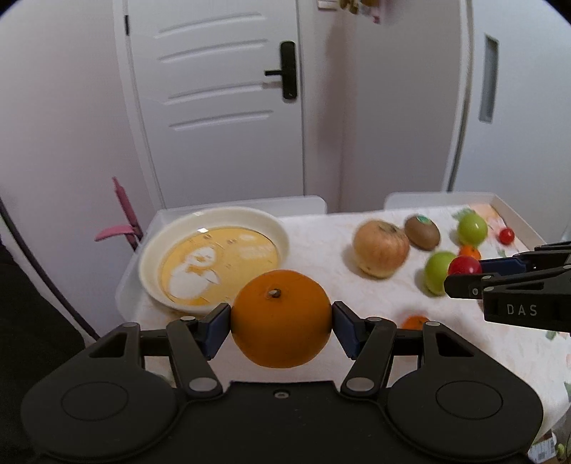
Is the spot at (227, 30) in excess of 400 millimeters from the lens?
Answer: yes
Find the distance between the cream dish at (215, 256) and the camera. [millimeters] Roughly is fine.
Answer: 361
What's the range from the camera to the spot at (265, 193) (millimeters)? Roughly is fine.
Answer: 1366
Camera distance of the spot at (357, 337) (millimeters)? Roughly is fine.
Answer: 104
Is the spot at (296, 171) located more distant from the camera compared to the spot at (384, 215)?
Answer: yes
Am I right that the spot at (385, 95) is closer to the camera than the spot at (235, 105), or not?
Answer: yes
